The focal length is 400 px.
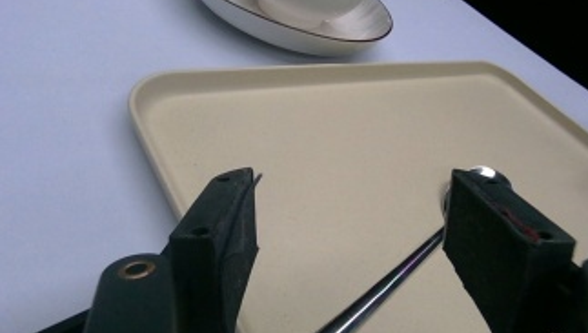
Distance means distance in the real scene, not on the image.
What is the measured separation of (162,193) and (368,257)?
0.330 ft

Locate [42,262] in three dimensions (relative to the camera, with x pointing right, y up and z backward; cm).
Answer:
(-9.0, -3.5, -14.4)

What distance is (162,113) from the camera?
8.48 inches

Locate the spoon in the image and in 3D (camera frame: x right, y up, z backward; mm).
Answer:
[364,308], at (31, -61, -167)

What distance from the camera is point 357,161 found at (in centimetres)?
23.9

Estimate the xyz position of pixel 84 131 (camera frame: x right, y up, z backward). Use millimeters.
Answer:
(-100, 16, -195)

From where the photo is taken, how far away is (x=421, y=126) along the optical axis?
0.29 m

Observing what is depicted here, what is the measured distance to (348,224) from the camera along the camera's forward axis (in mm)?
200

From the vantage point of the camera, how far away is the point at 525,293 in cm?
6.9

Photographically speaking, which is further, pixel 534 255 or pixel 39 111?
pixel 39 111

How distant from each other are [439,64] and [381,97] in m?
0.09

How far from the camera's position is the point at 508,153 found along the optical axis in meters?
0.31

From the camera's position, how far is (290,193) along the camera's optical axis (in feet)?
0.66

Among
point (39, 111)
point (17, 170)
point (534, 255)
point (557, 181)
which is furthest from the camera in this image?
point (557, 181)

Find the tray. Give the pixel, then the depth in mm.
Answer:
[337, 117], 265 mm

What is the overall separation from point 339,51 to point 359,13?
0.291 feet

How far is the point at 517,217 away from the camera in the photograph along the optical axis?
7.5cm

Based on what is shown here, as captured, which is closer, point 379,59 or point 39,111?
point 39,111
